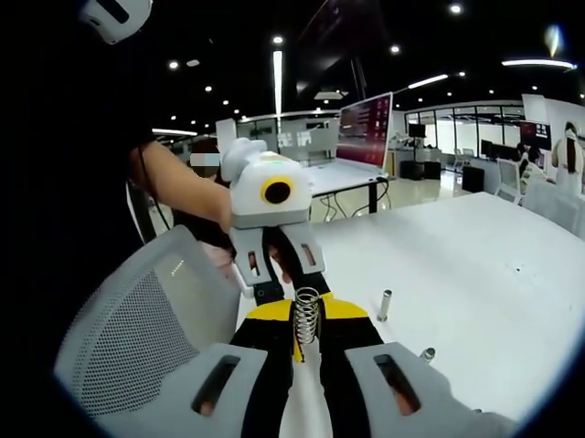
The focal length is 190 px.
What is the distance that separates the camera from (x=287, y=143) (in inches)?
220.11

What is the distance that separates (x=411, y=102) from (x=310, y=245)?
6.61 metres

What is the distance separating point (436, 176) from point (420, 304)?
17.473 feet

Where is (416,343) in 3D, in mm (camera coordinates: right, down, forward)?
(158, 176, 186)

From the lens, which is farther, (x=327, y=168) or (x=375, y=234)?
(x=327, y=168)

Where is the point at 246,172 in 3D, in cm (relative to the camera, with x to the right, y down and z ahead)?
(-4.5, -3.6, 15.4)

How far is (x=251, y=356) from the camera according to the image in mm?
54

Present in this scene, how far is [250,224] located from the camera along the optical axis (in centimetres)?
17.7

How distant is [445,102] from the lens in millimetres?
3791

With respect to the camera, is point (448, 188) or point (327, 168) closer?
point (327, 168)

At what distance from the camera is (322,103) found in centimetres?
524.7

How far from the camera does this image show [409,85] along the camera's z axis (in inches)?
136.66

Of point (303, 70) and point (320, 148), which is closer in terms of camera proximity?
point (303, 70)

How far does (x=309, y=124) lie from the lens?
538.9cm

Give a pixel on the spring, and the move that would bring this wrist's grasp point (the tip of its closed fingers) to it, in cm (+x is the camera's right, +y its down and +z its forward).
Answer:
[306, 317], offset (0.0, 0.5, -1.2)

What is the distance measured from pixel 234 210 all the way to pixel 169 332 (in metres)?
0.18

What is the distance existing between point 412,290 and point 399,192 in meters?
3.85

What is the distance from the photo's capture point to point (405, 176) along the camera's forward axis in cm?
446.5
